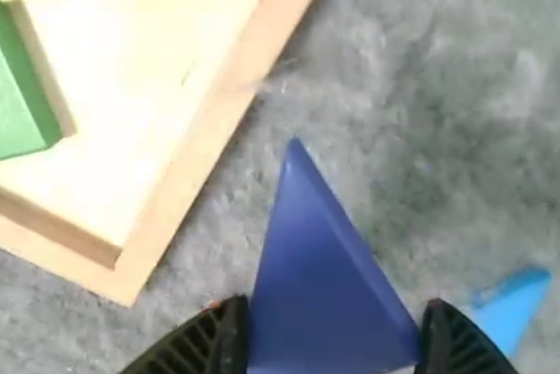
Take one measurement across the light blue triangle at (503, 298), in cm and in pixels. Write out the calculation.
Actual size ≈ 1.4 cm
Edge pixels: (487, 289), (532, 315)
Apparent size = √((532 - 487)² + (315 - 289)²) = 52 px
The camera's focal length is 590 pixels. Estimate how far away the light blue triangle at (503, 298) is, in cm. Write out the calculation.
Distance = focal length × actual size / apparent size = 590 × 1.4 / 52 = 15.9 cm
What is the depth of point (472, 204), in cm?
16.2
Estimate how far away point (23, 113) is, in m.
0.143
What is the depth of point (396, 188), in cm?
16.1
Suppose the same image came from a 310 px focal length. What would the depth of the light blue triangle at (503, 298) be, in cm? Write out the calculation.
Distance = focal length × actual size / apparent size = 310 × 1.4 / 52 = 8.3 cm
